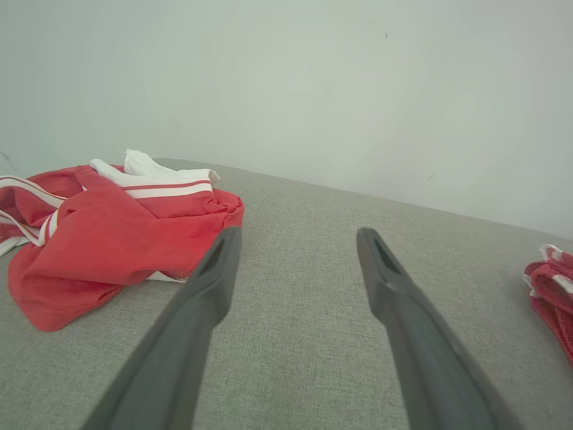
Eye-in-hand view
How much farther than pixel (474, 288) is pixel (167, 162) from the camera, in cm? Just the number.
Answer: 22.2
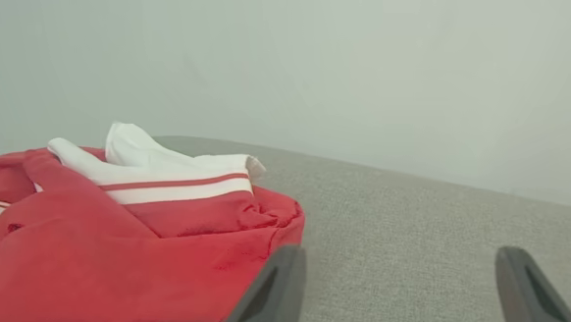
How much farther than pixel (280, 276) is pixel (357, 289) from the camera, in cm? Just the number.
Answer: 18.3
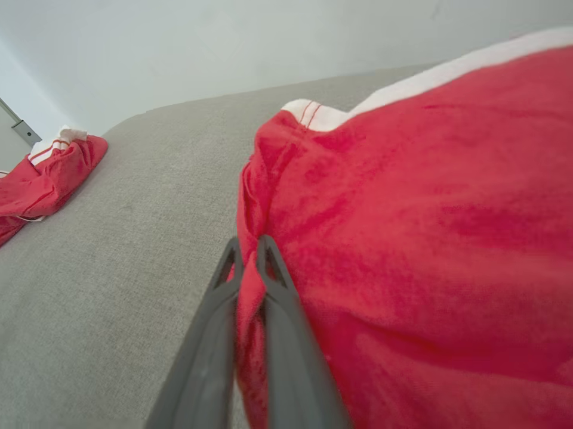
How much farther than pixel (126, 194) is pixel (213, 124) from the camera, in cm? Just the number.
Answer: 5.0
